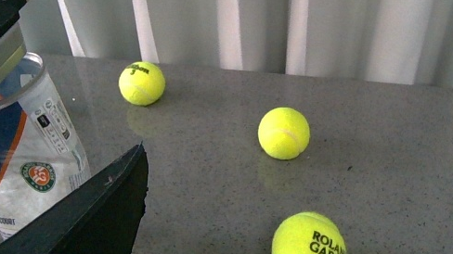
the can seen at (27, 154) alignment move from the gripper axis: 184 mm to the left; 116 mm down
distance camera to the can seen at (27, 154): 270 mm
